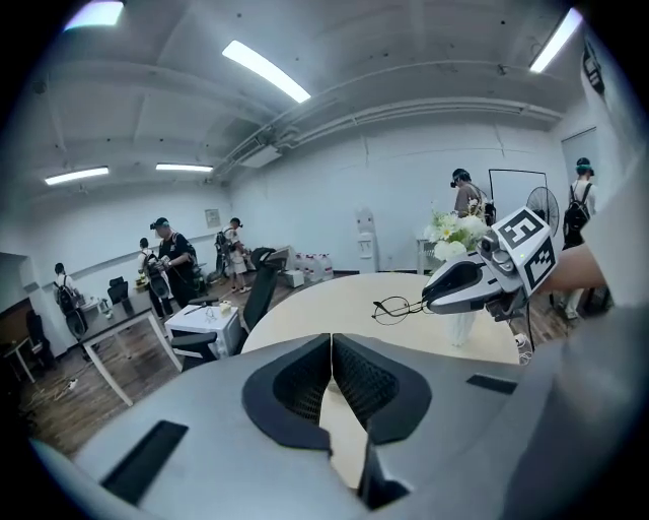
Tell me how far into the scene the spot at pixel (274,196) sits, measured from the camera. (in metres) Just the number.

3.36

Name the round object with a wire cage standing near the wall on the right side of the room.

An electric fan

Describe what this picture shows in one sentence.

A fisheye view from a gripper shows a pale round table with white flowers and a black cable-like or wire-framed item on it, another hand-held gripper with black-and-white markers reaching in from the right, and several people working around a white-walled room.

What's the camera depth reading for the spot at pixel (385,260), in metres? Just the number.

2.70

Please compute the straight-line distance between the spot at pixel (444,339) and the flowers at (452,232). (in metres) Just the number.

0.34

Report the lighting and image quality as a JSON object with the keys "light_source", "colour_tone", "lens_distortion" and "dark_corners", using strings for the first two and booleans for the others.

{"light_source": "ceiling lights", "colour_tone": "cool", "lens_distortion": true, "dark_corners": true}

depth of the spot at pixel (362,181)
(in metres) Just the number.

2.51

